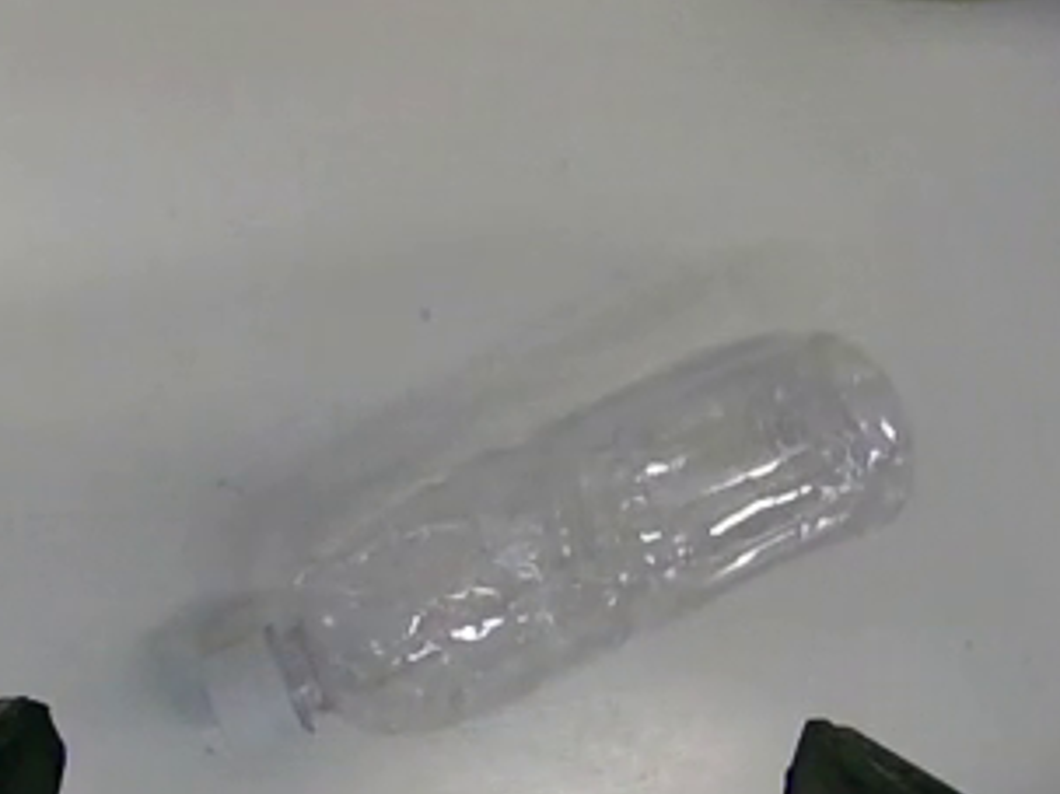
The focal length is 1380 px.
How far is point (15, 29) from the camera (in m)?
0.349
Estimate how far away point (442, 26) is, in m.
0.393
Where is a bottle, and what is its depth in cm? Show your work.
Position in the image: (746, 456)
Endpoints: (504, 448), (600, 647)
Span in pixels = √((600 - 504)² + (647 - 448)²) = 221 px
True span ≈ 7.0 cm
Distance from the camera = focal length × true span / span in pixels = 1380 × 7.0 / 221 = 43.7 cm
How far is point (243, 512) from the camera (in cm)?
39.1
